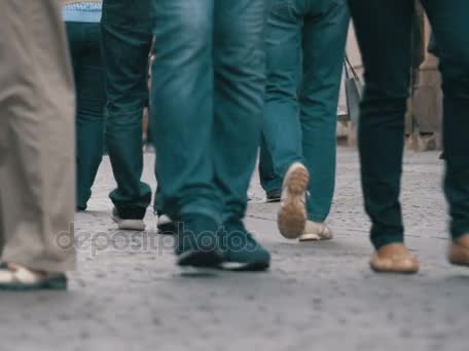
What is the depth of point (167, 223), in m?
12.172
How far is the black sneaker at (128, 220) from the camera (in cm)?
1299.2
